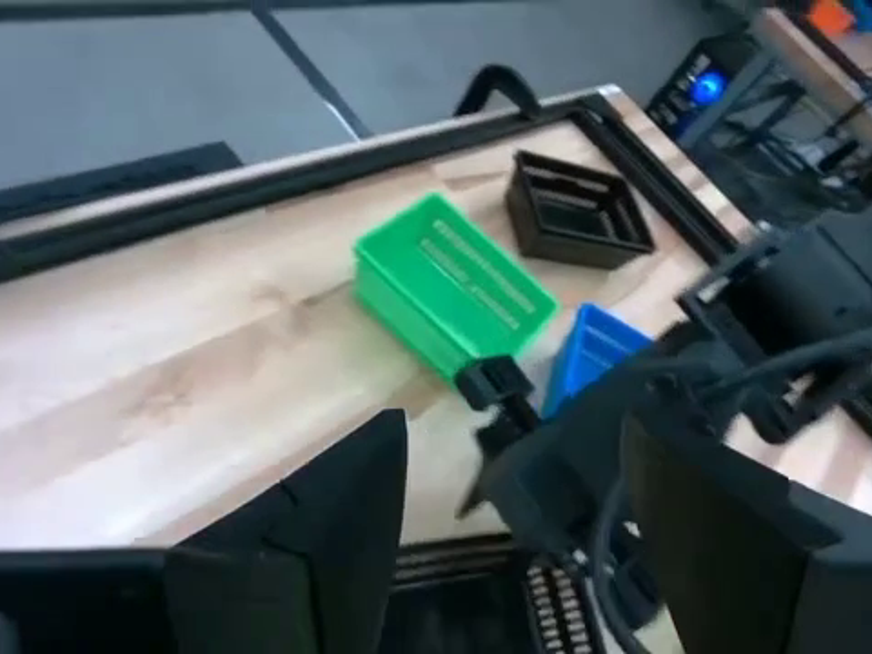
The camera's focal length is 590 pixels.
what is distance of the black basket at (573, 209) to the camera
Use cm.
69.2

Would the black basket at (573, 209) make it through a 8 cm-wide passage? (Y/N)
N

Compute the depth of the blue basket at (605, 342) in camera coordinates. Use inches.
21.5

